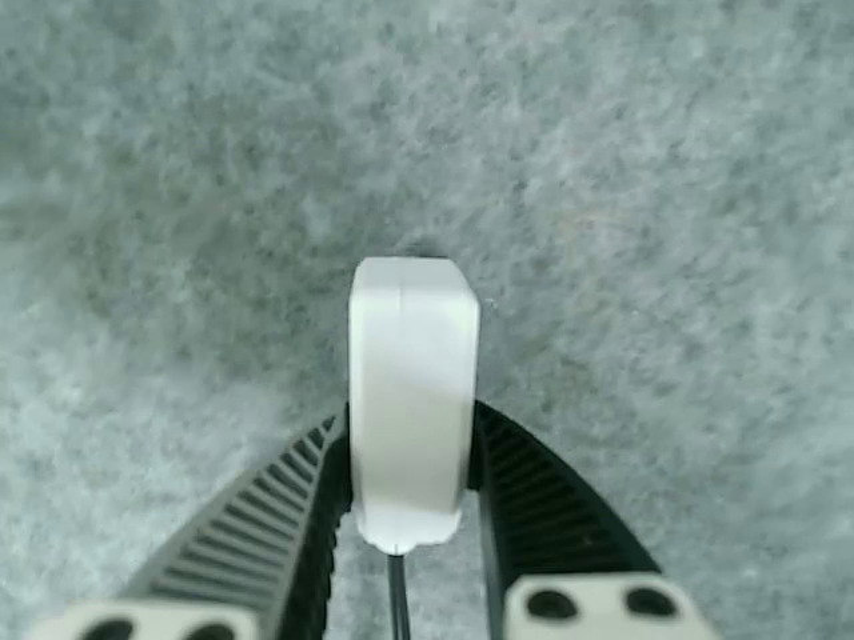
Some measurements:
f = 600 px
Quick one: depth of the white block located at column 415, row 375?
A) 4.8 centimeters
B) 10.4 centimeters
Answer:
B) 10.4 centimeters
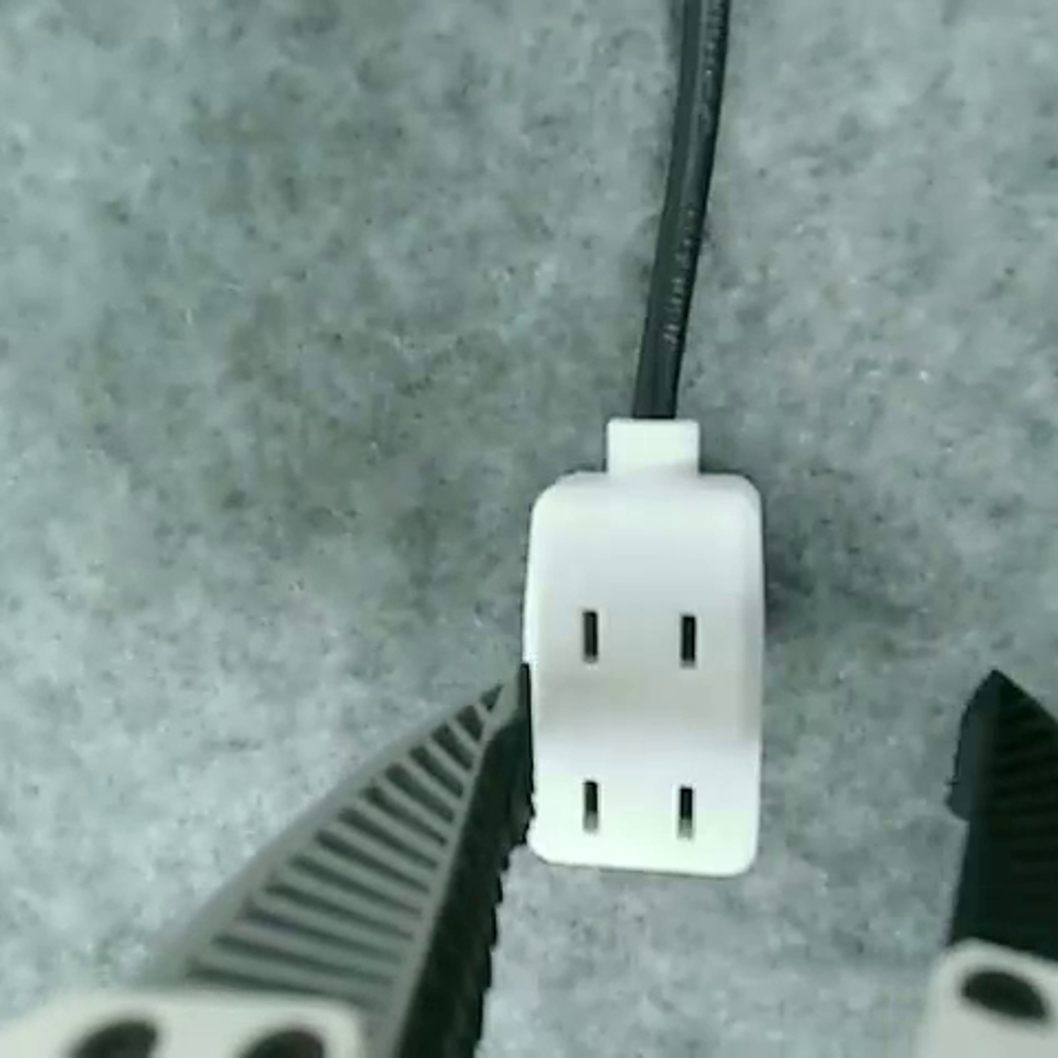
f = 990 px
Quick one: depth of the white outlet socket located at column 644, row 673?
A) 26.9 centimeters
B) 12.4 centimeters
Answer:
B) 12.4 centimeters
